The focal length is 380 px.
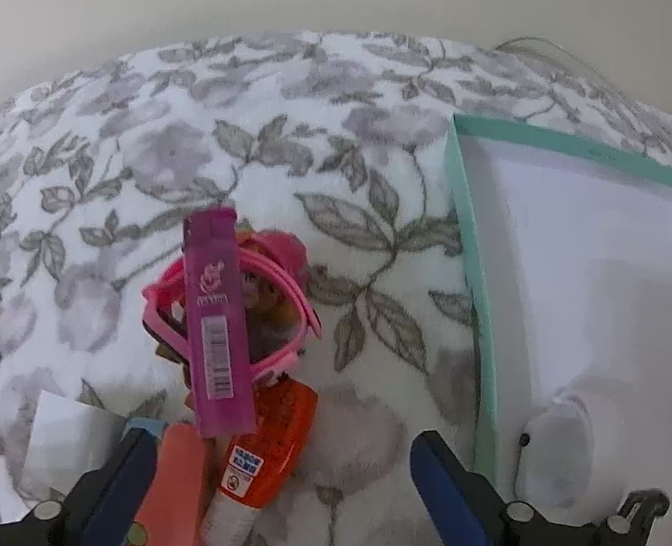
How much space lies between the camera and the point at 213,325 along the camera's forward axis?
0.383 feet

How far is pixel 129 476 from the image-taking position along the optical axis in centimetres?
7.5

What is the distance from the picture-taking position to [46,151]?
10.49 inches

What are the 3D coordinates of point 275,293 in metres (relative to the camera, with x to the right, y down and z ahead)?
(-0.025, 0.008, 0.155)

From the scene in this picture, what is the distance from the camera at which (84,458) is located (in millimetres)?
116

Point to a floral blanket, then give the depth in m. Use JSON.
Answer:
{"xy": [336, 450], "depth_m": 0.143}

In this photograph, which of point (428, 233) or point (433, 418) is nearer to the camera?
point (433, 418)

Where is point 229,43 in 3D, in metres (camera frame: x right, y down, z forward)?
(-0.095, -0.235, 0.323)

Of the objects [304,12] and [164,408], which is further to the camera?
[304,12]

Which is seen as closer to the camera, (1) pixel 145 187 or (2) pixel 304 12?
(1) pixel 145 187

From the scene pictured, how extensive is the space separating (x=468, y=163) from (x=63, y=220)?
26.8 cm

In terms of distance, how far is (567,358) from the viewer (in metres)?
0.157

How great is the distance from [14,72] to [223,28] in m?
0.342

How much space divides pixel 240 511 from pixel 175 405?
6.0 centimetres

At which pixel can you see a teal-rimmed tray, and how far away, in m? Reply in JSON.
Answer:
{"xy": [593, 264], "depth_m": 0.183}

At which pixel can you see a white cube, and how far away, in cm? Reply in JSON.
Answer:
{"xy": [63, 444], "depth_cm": 11.7}

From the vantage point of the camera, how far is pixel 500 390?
15.1cm

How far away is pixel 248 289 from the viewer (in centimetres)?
15.0

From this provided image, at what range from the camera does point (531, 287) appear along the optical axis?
0.577 ft

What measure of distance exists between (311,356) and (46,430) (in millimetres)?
126
